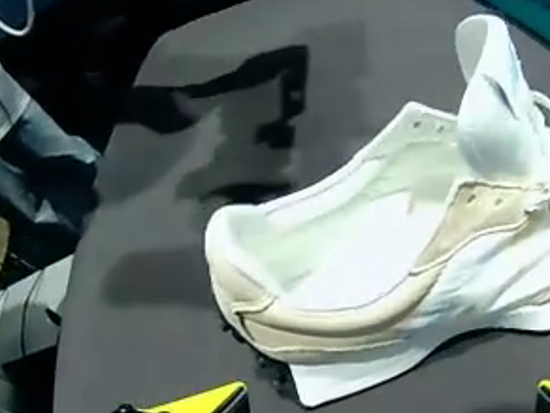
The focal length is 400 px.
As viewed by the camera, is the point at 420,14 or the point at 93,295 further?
the point at 420,14

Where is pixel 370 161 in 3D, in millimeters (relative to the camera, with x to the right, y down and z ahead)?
(49, -24, 206)

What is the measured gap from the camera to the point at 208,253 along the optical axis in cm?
16.8

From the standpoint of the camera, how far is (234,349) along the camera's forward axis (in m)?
0.26

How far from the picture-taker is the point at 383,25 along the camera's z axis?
0.54m

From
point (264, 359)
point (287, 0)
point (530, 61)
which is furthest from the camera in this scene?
point (287, 0)

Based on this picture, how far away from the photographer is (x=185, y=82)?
608mm

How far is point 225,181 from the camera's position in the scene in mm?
391

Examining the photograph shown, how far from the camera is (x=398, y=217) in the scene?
22.2 cm

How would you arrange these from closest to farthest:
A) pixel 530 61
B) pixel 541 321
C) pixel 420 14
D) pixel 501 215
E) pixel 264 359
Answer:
1. pixel 501 215
2. pixel 541 321
3. pixel 264 359
4. pixel 530 61
5. pixel 420 14

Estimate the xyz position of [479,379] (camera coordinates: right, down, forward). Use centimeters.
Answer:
(11.3, 10.0, 19.0)

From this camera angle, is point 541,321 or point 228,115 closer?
point 541,321

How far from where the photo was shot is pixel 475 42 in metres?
0.15

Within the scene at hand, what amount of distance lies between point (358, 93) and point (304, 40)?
0.667 ft

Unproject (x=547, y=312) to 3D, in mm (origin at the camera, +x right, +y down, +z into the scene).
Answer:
(150, 59, 180)

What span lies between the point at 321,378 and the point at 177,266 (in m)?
0.18

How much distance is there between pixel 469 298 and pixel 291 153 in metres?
0.25

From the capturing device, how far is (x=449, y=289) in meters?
0.16

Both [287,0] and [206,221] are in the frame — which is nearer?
[206,221]

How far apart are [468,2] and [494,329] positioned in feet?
1.85

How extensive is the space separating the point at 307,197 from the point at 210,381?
0.476 feet

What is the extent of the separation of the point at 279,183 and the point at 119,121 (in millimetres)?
368

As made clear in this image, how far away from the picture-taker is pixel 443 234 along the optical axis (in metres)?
0.15
